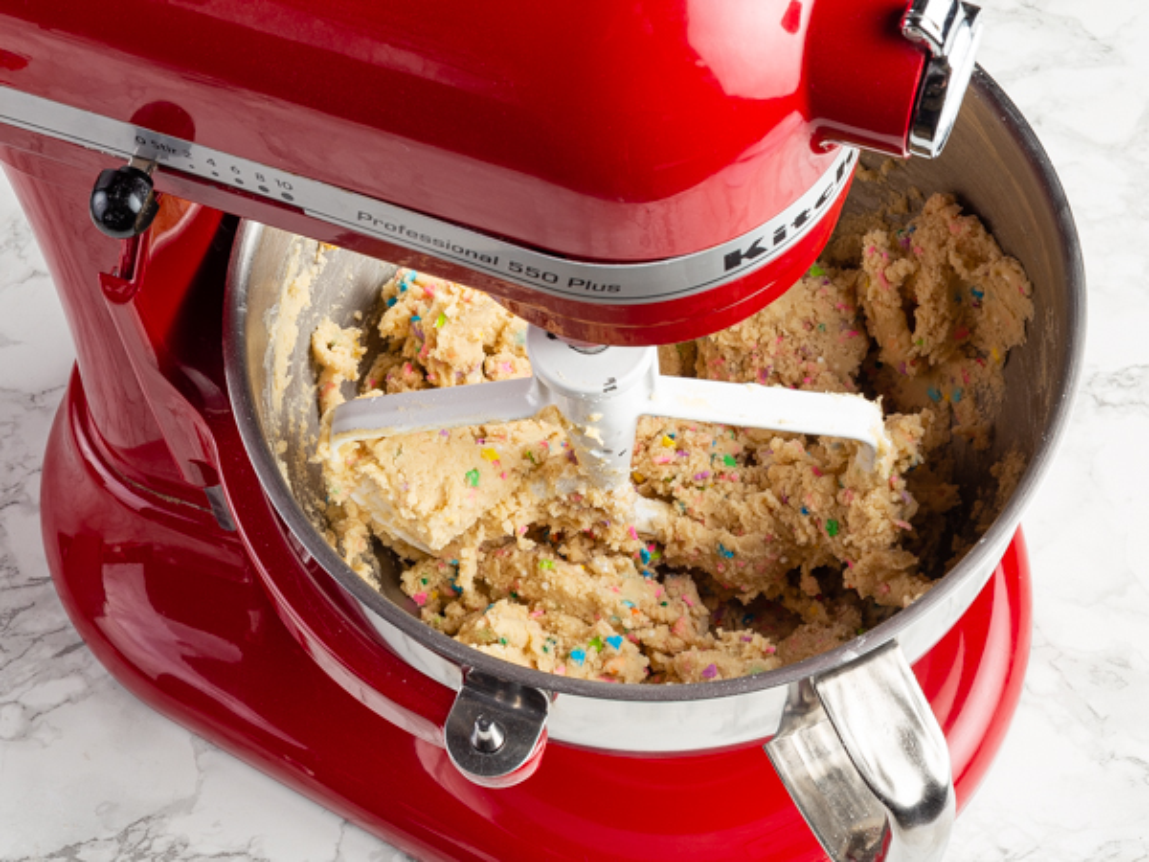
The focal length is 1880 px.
I'm trying to figure out if the black knob or the beater blade is closer to the camera. Which? Reply in plain English. Answer: When the black knob and the beater blade are compared by distance to the camera, the closer is the black knob.
Is the metal latch at 495,728 or is point 232,23 the farther one from the camera? Reply in plain English. Answer: Comparing point 232,23 and the metal latch at 495,728, the more distant object is the metal latch at 495,728.
How far away from the viewer does the bowl rim sit? No need to be exact. Reply in plain English. Answer: The range from the camera to the bowl rim is 49 cm.
Depth of point 703,573 from the viewer? No need to be exact. Reply in plain English. Answer: From the lens, point 703,573 is about 66 cm away.
